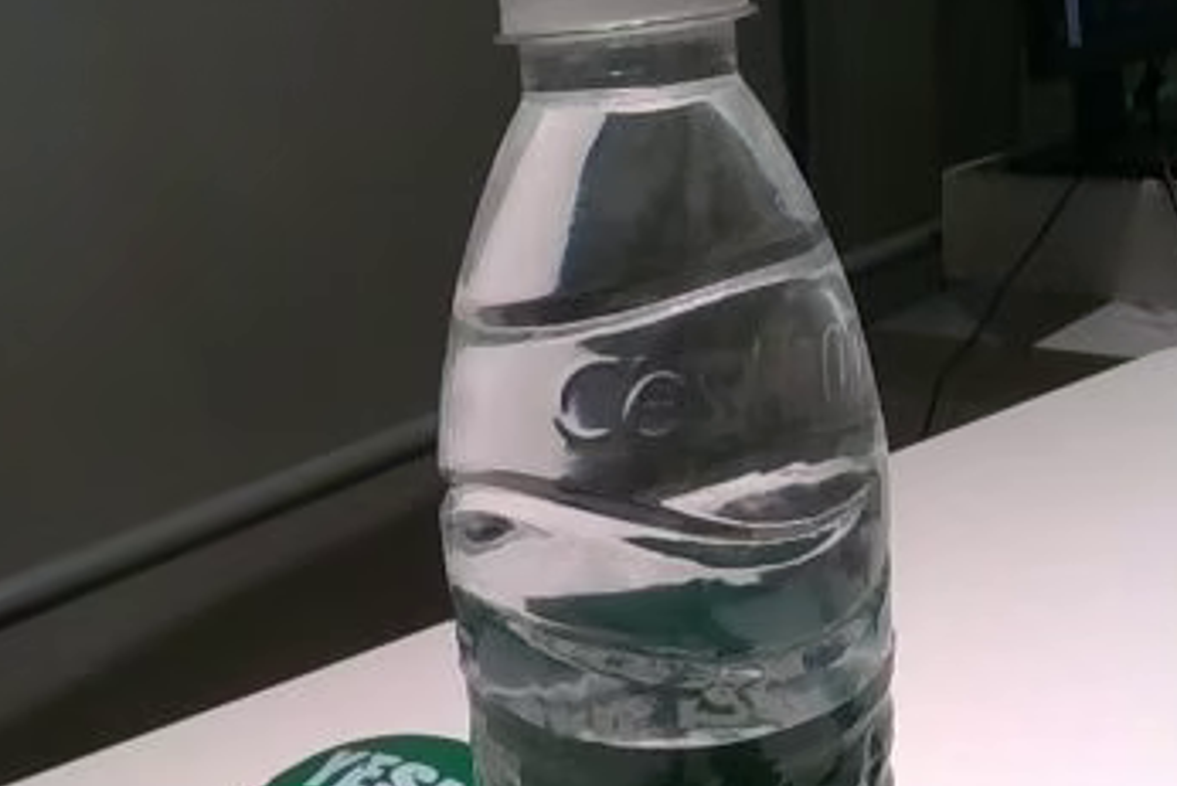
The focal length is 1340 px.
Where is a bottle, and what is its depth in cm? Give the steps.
Pixel: (665, 542)
Edge pixels: (443, 514), (881, 499)
Size in the image = √((881 - 443)² + (514 - 499)²) = 438 px
Physical size ≈ 5.9 cm
Depth = focal length · physical size / size in the image = 1340 · 5.9 / 438 = 18.1 cm
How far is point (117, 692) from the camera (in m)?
0.965
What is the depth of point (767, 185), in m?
0.171
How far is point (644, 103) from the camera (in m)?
0.169
